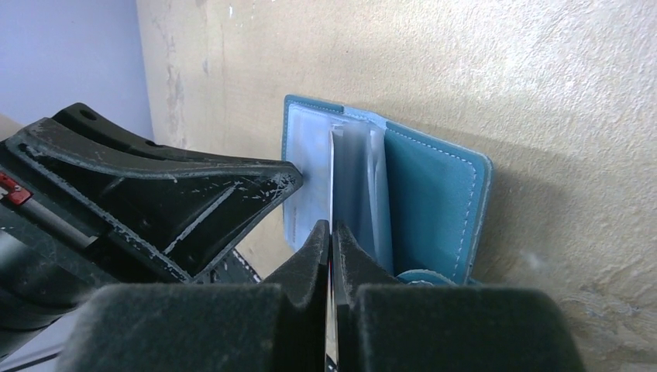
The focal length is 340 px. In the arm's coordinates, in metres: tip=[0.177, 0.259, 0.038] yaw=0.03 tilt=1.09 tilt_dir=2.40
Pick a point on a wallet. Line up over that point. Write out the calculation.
Wallet: pixel (395, 182)
Going straight down, the gripper lands at: (381, 213)
Offset right in the image: about 0.015 m
Offset up in the image: about 0.019 m
Image right, in the arm's axes = (cos(yaw), sin(yaw)) = (cos(0.03), sin(0.03)) = (1.000, 0.030)
Image up, in the arm's axes = (-sin(yaw), cos(yaw)) = (-0.030, 1.000)
Move = offset right * image right + offset up * image up = 0.015 * (1.000, 0.030) + 0.019 * (-0.030, 1.000) = (0.014, 0.019) m
Goal = tip + move = (0.177, 0.259) + (0.014, 0.019) = (0.191, 0.278) m
Distance to move = sqrt(0.014^2 + 0.019^2) = 0.024 m
Lined up before moving (within 0.02 m)? 0.024 >= 0.02, so no
